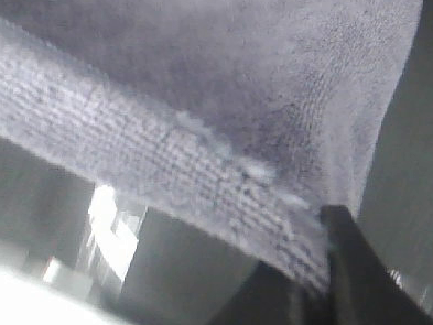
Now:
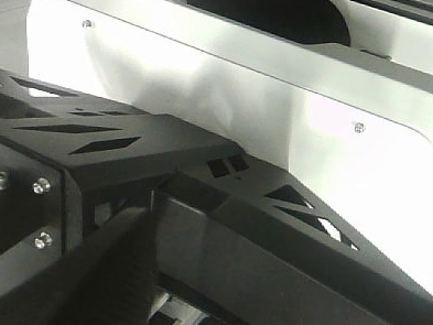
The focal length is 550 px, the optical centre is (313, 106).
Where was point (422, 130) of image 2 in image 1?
out of view
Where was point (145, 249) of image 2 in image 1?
on the gripper
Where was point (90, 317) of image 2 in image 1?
on the gripper
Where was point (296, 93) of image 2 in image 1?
out of view
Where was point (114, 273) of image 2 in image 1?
on the gripper
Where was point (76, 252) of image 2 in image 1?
on the gripper
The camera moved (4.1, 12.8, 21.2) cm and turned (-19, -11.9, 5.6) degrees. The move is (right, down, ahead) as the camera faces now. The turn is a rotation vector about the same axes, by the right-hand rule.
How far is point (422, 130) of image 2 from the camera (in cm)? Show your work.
Match in image 1: out of view, so can't triangulate
Depth by eye ~ 44.5 cm
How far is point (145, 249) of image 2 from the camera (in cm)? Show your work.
Match in image 1: it moves with the camera, so can't triangulate
Depth by eye ~ 11.1 cm
